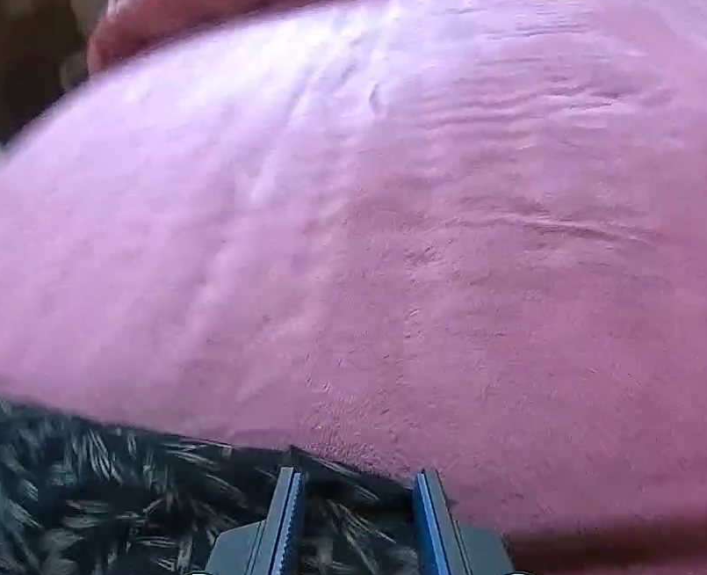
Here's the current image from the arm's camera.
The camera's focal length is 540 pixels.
Is the pink cover at 537,207 set back farther from the camera than the pants at 54,498?
=> yes
So how far away from us is the spot at pixel 241,399 in this picture (centimetres)? No need to be exact.
=> ~19 cm
which is deeper the spot at pixel 465,137 or the spot at pixel 359,61
=> the spot at pixel 359,61
Quick one: depth of the spot at pixel 357,251 (centimetres)? No need to be exact.
=> ~25 cm
Relative to the camera, is the spot at pixel 67,37 farther off than the spot at pixel 551,419?
=> yes
For this image, determine the depth of the spot at pixel 523,409. (in centimetres) No need to be exact.
=> ~16 cm
Please give distance of the pants at 54,498 from the pink cover at 537,207. (in centimetres) No need to be exact.
=> ~23 cm
Any idea how far the spot at pixel 359,61 is from the spot at pixel 357,251 (centimetres)? No need to be exact.
=> ~31 cm
